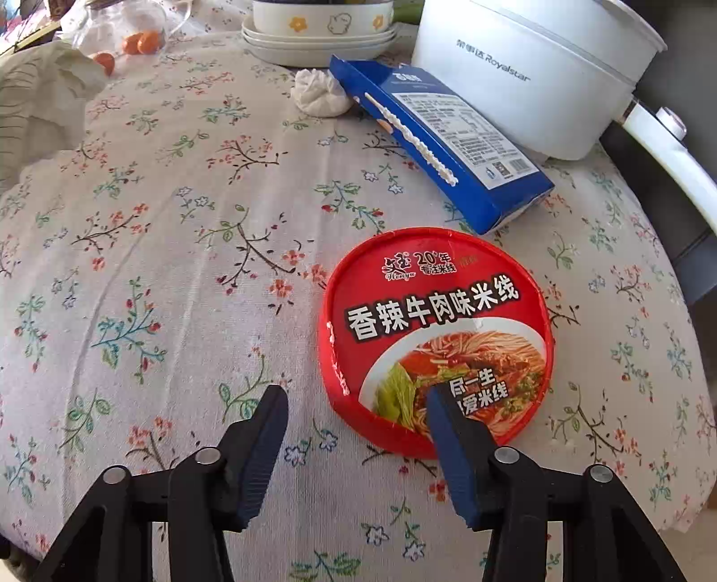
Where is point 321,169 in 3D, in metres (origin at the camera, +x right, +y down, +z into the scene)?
(-0.023, -0.084, 0.190)

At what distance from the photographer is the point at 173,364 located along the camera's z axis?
0.122 m

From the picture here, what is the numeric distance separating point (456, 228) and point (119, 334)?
7.74 inches

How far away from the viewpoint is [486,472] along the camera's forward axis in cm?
6.7

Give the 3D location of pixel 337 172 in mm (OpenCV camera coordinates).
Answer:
(-13, -83, 191)

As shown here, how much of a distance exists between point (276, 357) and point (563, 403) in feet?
0.485

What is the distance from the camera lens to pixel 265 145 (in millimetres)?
198

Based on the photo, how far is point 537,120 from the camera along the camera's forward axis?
19.7cm

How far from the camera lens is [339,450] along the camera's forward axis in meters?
0.116

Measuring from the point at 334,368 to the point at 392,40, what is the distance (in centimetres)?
34.3

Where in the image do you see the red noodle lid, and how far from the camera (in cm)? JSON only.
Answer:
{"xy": [437, 331], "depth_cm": 12.8}

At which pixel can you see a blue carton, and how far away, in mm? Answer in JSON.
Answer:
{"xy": [441, 143], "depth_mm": 165}

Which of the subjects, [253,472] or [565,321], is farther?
[565,321]

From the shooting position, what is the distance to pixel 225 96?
23.1 cm

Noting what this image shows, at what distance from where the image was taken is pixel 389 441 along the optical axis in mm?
110

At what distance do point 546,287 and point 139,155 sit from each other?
309mm

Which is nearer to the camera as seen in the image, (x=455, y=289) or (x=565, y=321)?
(x=455, y=289)

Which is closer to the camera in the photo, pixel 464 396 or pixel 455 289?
pixel 464 396

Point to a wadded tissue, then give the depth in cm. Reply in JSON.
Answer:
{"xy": [317, 96], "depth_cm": 20.3}

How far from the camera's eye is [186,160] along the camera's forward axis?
18.4cm
